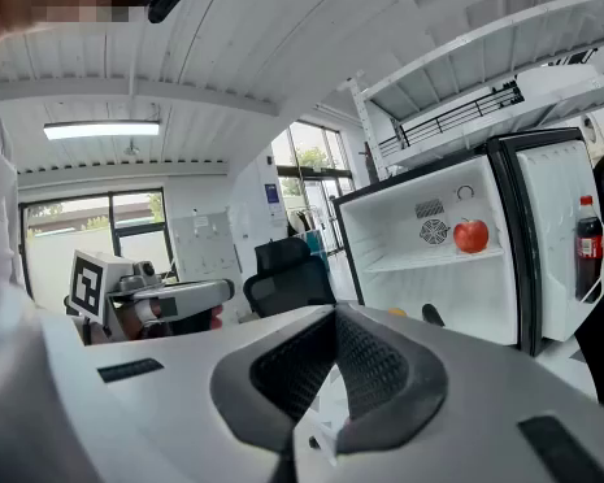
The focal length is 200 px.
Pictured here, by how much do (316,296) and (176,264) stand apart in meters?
2.619

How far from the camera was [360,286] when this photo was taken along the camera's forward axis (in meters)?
0.533

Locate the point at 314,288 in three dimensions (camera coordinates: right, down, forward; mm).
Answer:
(73, 282, 1172)

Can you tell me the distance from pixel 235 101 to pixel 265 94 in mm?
378

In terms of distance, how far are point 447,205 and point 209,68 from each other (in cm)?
221.3

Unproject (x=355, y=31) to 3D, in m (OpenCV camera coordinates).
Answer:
(0.408, -1.905, 1.137)

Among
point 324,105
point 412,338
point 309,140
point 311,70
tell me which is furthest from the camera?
point 309,140

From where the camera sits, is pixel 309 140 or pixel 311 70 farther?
pixel 309 140

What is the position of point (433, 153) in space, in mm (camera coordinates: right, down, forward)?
(642, -421, 766)

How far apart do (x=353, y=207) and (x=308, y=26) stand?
5.918ft

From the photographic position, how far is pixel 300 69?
1.612m

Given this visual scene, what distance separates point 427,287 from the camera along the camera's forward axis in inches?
22.72

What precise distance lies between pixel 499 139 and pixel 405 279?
0.536 metres

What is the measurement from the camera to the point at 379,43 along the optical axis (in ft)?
3.847

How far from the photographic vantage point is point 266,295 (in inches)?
39.37

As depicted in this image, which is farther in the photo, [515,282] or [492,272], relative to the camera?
[492,272]

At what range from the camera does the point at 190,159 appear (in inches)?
120.38

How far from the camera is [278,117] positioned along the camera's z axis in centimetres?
223.6

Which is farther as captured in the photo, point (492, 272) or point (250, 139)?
point (250, 139)

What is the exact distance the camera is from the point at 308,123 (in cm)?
468.8

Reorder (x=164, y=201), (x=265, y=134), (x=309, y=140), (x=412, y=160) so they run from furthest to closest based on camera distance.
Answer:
(x=309, y=140) → (x=164, y=201) → (x=265, y=134) → (x=412, y=160)

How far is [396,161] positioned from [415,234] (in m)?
0.471

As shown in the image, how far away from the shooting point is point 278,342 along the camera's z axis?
0.082 m
